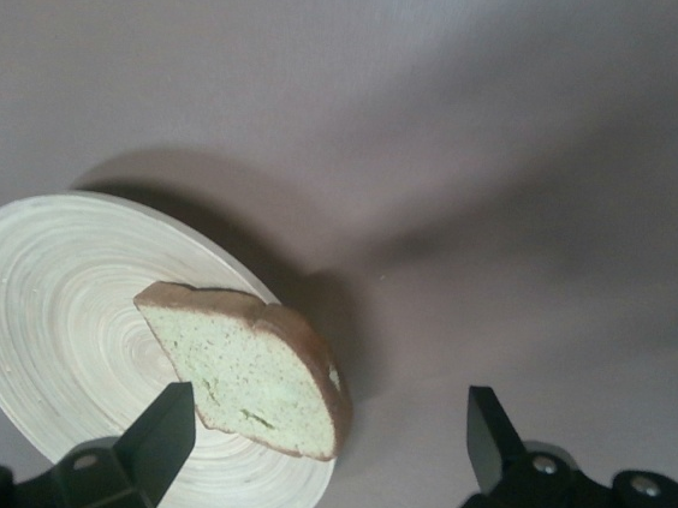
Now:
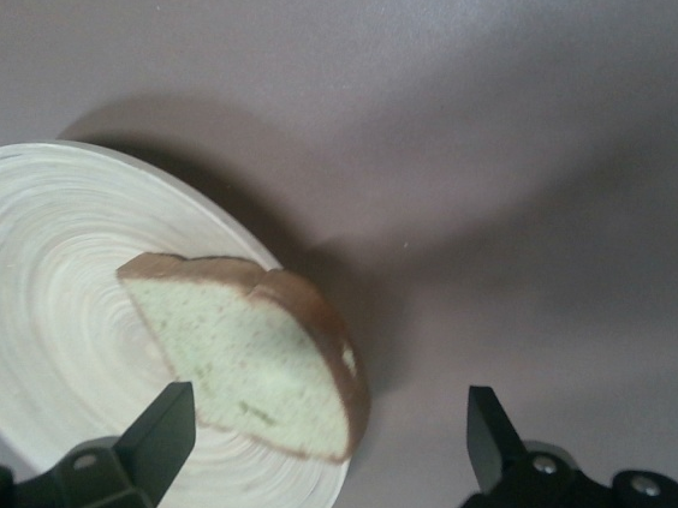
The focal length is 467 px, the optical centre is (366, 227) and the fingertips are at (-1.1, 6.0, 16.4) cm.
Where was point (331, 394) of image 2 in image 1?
[319, 406]
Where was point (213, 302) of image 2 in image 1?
[221, 329]
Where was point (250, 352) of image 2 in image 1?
[252, 370]
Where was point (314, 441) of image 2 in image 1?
[306, 442]
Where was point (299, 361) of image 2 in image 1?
[293, 379]
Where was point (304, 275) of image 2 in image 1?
[298, 309]
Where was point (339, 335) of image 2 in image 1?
[326, 359]
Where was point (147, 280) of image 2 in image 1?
[162, 308]
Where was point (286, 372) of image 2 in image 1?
[283, 388]
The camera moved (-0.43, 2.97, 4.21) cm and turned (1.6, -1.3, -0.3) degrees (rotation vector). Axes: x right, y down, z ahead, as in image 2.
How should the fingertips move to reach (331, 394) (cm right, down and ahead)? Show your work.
Same point in image 1: (319, 406)
Lens distortion: small
With the camera's turn undone = (319, 406) rotated by (-1.6, 1.3, 0.3) degrees = (328, 421)
Parallax in y = 421 - 394 = 27 px
Pixels from centre = 421 - 227 = 194 px
Depth = (focal length * move down - pixels from centre * move ahead) / parallax = (467 * 2.97 - 194 * 4.21) / 27 = (1386.99 - 816.74) / 27 = 570.25 / 27 = 21.1 cm
Right of the camera = (x - centre x) * depth / focal length = (331 - 366) * 21.1 / 467 = -1.6 cm
Down from the camera = (y - centre y) * depth / focal length = (394 - 227) * 21.1 / 467 = 7.5 cm
From the fingertips = (right, down, depth) - fingertips = (-1.6, 7.5, 21.1) - (-1.1, 6.0, 16.4) = (-0.5, 1.5, 4.7) cm
Would the fingertips close on that exact spot? no
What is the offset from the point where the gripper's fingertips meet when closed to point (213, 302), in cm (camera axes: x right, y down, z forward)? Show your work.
Same point in image 1: (221, 329)
Lens distortion: small
With the camera's turn undone = (221, 329) rotated by (-1.6, 1.3, 0.3) degrees = (231, 341)
Parallax in y = 341 - 302 = 39 px
Pixels from centre = 341 - 227 = 114 px
Depth = (focal length * move down - pixels from centre * move ahead) / parallax = (467 * 2.97 - 114 * 4.21) / 39 = (1386.99 - 479.94) / 39 = 907.05 / 39 = 23.3 cm
Right of the camera = (x - centre x) * depth / focal length = (213 - 366) * 23.3 / 467 = -7.6 cm
Down from the camera = (y - centre y) * depth / focal length = (302 - 227) * 23.3 / 467 = 3.7 cm
From the fingertips = (right, down, depth) - fingertips = (-7.6, 3.7, 23.3) - (-1.1, 6.0, 16.4) = (-6.5, -2.3, 6.9) cm
Would the fingertips close on that exact spot? no
